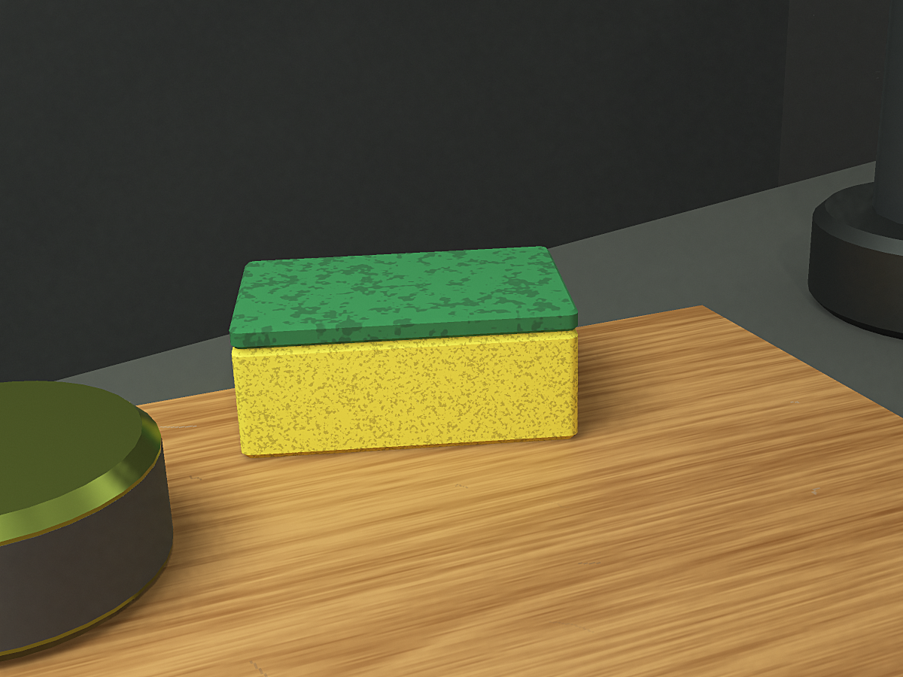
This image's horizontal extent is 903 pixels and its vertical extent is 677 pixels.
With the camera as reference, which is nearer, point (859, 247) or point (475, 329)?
point (475, 329)

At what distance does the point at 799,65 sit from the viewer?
107.58 inches

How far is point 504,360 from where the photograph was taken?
36.4 cm

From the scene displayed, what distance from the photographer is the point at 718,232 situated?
56.9 centimetres

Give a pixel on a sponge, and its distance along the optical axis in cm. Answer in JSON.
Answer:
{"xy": [404, 352], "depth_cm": 36.1}

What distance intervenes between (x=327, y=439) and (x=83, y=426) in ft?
0.258

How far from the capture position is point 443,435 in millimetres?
371

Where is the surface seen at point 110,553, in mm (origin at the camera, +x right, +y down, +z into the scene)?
(-76, 48, 287)

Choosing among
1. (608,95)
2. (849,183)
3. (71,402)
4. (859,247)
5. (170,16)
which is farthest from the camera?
(608,95)

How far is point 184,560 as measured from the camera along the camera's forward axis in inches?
12.60

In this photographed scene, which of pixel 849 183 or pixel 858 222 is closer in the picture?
pixel 858 222

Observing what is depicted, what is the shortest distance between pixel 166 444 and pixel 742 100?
0.787 m

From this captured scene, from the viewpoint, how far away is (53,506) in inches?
10.89

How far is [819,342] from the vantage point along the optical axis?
0.444 metres

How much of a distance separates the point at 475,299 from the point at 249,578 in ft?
0.352

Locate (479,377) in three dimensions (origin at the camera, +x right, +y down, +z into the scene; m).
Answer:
(0.008, 0.011, 0.365)

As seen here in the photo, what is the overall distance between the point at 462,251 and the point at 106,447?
152 mm

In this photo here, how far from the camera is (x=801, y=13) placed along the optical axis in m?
2.695
